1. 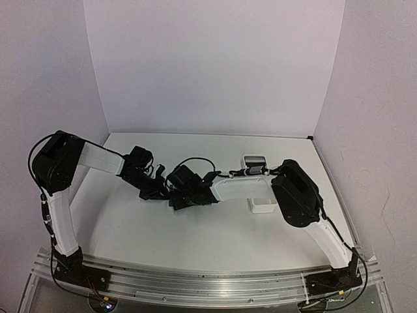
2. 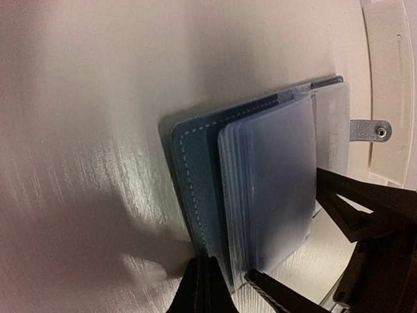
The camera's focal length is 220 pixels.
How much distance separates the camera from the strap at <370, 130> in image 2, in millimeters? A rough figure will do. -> 145
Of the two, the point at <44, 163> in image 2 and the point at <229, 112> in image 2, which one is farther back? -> point at <229, 112> in image 2
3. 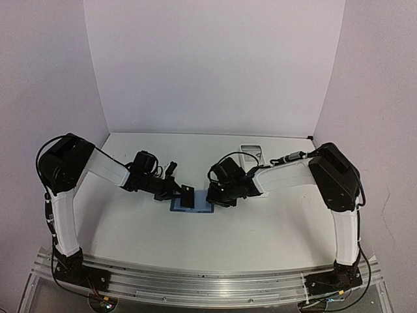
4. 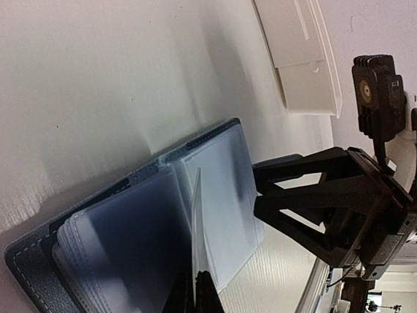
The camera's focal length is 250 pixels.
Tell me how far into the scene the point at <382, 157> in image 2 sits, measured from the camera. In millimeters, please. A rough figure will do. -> 247
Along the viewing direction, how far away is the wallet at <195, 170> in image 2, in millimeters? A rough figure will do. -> 79
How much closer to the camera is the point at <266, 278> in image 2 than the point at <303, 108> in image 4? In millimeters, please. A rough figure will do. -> 179
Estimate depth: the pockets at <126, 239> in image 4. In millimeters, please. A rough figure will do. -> 88
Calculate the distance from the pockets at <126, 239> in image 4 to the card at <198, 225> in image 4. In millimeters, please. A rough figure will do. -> 43
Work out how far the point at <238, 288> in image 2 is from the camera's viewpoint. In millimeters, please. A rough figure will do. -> 105
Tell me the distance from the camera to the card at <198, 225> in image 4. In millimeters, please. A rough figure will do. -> 122
